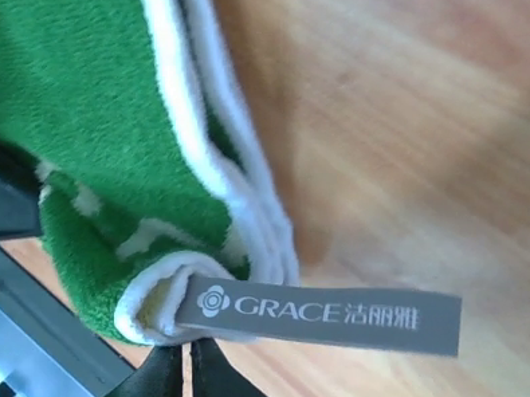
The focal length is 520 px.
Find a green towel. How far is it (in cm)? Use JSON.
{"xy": [85, 55], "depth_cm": 11.8}
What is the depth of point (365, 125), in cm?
10.1
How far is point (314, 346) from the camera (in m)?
0.166
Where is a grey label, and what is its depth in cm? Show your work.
Location: (387, 319)
Endpoints: (186, 299), (459, 325)
Apparent size = sqrt((459 - 186)^2 + (325 - 299)^2) = 274 px
Real size: about 5.7 cm
Distance from the camera = focal length * real size / apparent size = 520 * 5.7 / 274 = 10.8 cm
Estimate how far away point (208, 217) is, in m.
0.130
